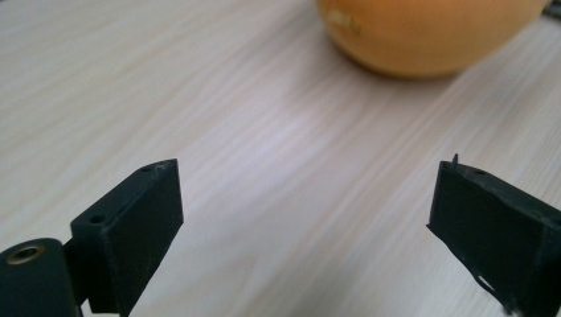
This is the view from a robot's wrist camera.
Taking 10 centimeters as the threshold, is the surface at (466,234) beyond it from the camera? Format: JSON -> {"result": false}
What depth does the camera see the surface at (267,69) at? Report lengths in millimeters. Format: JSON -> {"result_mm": 221}
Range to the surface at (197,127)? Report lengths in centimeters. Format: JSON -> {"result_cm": 19.5}
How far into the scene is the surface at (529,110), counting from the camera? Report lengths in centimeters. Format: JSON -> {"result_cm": 19.2}
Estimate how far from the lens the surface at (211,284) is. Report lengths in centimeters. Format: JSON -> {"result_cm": 14.4}
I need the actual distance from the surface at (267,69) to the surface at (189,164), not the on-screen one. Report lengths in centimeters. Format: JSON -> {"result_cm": 9.6}
